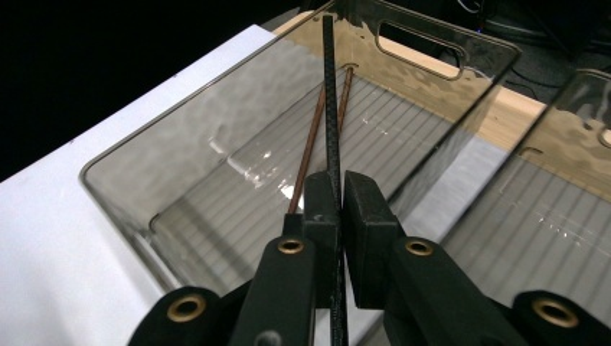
1. Can you tell how far pixel (84,75) is from the camera? Roughly is fine.
The image puts pixel (84,75) at a depth of 40 cm.
2. Report the depth value at pixel (466,136). Roughly is fine.
Pixel (466,136) appears at a camera distance of 23 cm.
3. Find the depth of pixel (173,120). Roughly is fine.
The depth of pixel (173,120) is 22 cm.
